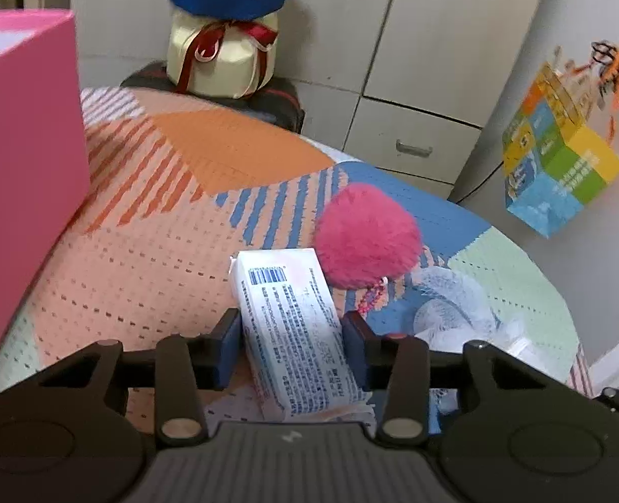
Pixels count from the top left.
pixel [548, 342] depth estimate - 0.225 m.
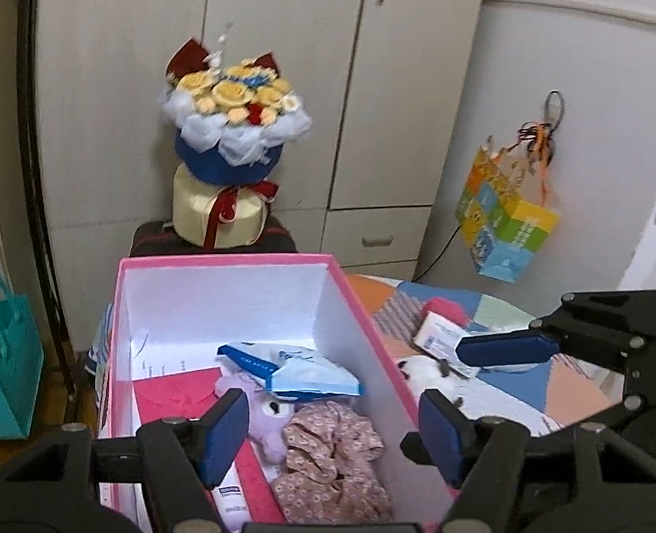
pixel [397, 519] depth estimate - 0.312 m.
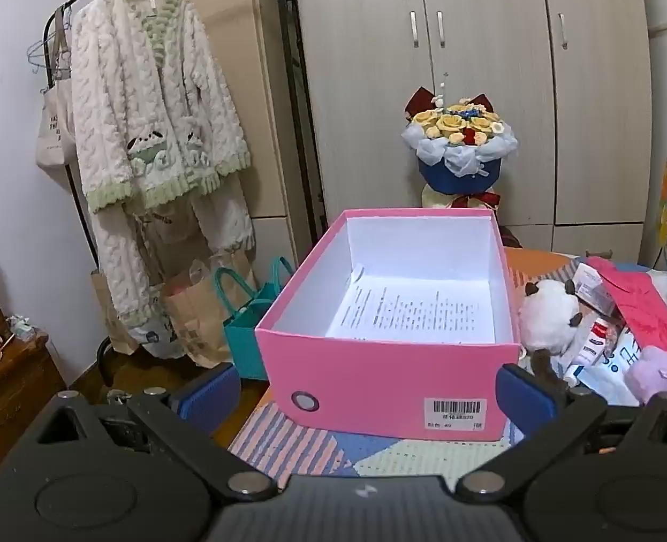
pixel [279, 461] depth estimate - 0.317 m.
